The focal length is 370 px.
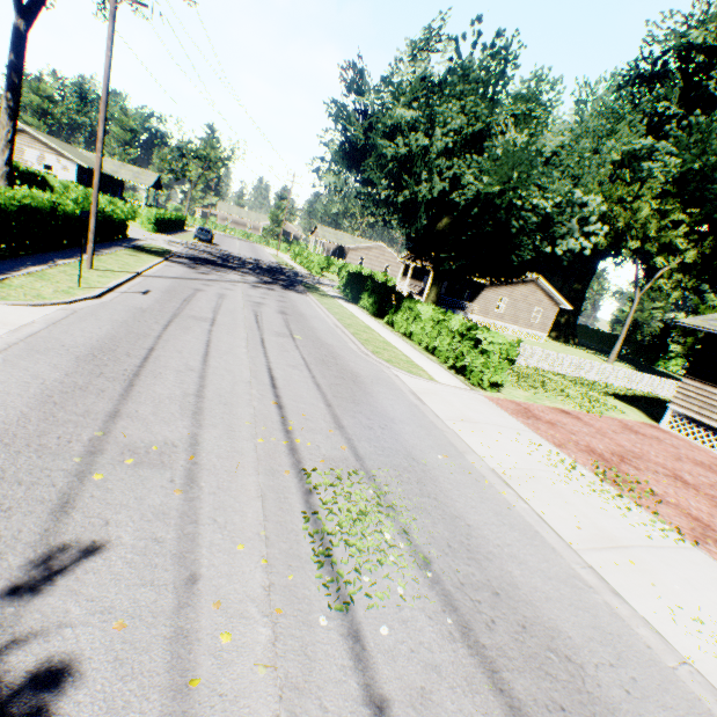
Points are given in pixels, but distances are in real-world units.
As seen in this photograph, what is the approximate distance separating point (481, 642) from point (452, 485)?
2881mm

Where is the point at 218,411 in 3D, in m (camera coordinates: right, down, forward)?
(-2.55, 0.97, 6.75)

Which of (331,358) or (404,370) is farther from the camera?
(404,370)

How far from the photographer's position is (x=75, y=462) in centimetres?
458

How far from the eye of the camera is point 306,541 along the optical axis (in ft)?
14.5

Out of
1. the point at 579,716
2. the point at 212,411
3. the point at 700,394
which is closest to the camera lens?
the point at 579,716

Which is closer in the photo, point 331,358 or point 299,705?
point 299,705

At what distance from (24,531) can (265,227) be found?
80.4 m

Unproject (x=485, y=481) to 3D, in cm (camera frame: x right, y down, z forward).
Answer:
(242, 233, 703)

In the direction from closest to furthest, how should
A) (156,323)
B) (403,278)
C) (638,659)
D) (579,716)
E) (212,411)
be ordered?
(579,716) < (638,659) < (212,411) < (156,323) < (403,278)

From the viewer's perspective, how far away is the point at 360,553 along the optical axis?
4457 millimetres

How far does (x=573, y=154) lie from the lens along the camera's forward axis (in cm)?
4248

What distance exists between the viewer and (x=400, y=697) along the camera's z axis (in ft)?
10.1

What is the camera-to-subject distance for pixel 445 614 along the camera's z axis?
3.97m

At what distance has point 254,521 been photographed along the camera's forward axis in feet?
14.7

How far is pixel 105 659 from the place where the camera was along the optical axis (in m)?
2.77

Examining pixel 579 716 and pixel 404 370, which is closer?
pixel 579 716

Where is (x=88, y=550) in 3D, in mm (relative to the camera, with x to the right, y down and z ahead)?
(-2572, 1832, 3541)

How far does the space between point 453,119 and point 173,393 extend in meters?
15.5

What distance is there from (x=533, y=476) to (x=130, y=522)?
7.15 meters

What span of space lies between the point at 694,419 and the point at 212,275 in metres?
24.6

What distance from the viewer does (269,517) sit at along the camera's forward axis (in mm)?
4626

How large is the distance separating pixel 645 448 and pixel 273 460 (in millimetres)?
12831
